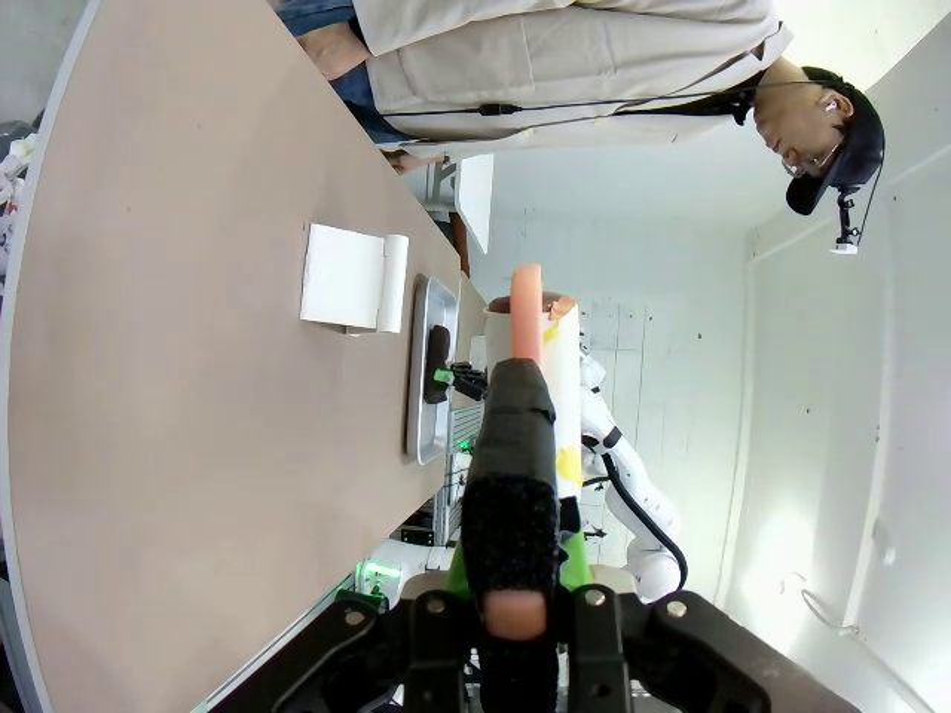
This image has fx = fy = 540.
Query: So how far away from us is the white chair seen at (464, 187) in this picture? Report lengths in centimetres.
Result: 142.5 centimeters.
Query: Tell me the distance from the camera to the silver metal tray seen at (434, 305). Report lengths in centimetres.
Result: 112.6 centimeters.
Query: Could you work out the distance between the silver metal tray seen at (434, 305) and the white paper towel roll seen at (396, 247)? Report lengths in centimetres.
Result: 55.4 centimeters.
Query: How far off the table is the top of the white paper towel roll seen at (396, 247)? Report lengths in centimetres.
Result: 8.8 centimeters.
